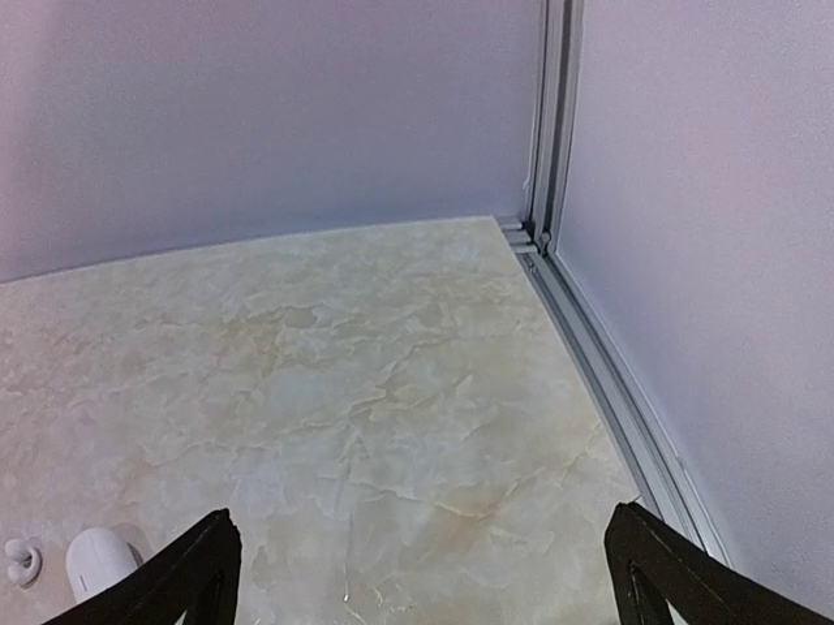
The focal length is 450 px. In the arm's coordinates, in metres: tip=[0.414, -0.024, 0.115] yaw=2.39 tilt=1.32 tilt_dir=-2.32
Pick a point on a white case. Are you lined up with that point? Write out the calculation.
White case: pixel (102, 560)
Spot straight below the gripper: (430, 622)
Error right in the image: about -0.162 m
Error up in the image: about 0.007 m
Image right, in the arm's axes = (cos(yaw), sin(yaw)) = (cos(2.39), sin(2.39)) = (-0.731, 0.683)
Image up, in the arm's axes = (-sin(yaw), cos(yaw)) = (-0.683, -0.731)
Move = error right * image right + error up * image up = -0.162 * (-0.731, 0.683) + 0.007 * (-0.683, -0.731) = (0.114, -0.116) m
Goal = tip + move = (0.414, -0.024) + (0.114, -0.116) = (0.528, -0.140) m
Distance to move = sqrt(0.114^2 + (-0.116)^2) = 0.163 m
Lined up (within 0.02 m)? 0.163 >= 0.02, so no
